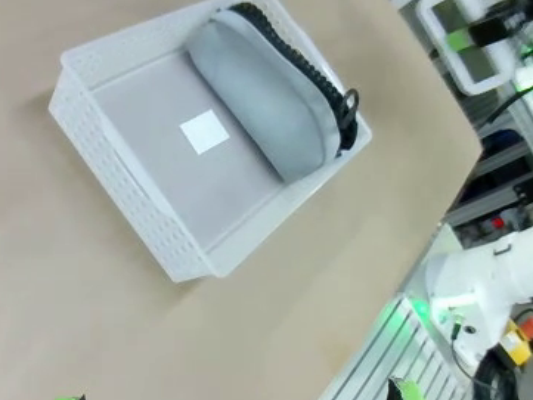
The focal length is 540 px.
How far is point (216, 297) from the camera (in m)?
0.487
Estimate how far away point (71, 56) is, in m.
0.392
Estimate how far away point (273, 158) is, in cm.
55.0
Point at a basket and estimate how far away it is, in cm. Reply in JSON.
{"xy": [105, 67], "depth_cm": 45.5}
